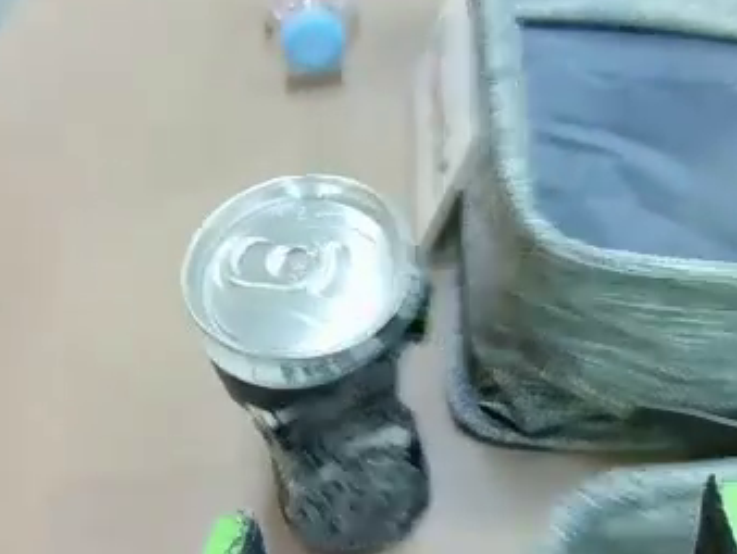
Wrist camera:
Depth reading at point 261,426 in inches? 7.5 inches
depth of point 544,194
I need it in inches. 13.4 inches
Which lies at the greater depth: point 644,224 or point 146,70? Point 146,70
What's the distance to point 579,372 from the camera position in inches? 9.4 inches
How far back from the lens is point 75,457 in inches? 11.7 inches
